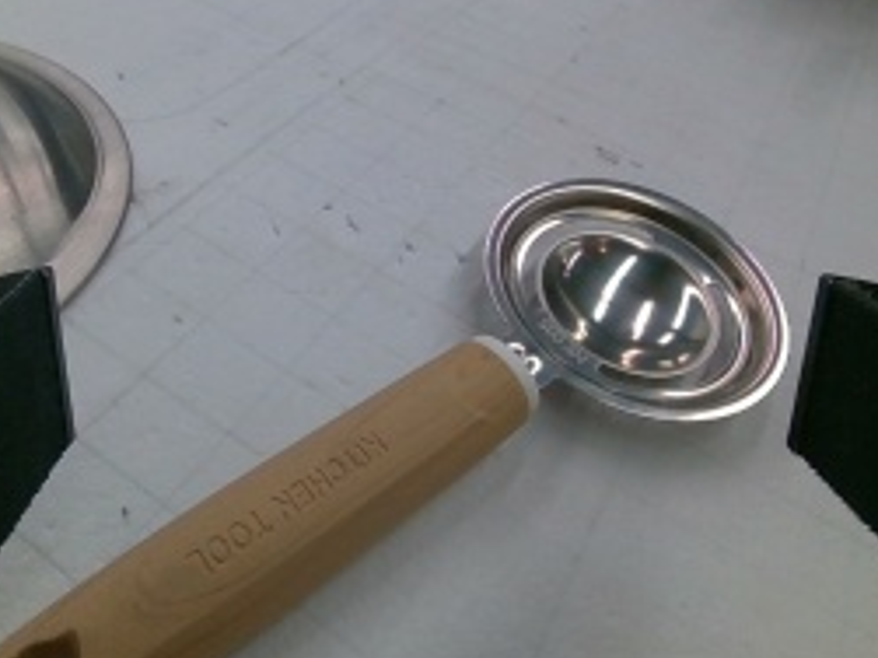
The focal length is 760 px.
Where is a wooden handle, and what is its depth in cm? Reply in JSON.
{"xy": [215, 575], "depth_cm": 12.1}
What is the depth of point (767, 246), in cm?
22.8
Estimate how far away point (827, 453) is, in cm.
8.8
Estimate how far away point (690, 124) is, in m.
0.273
